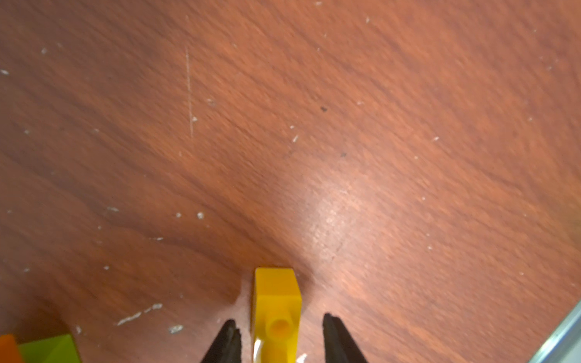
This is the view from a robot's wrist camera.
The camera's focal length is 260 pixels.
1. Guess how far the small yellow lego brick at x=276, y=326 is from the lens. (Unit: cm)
About 8.6 cm
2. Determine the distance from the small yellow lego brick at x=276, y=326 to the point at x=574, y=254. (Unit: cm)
About 14.9 cm
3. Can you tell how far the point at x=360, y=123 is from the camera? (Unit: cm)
About 10.1 cm
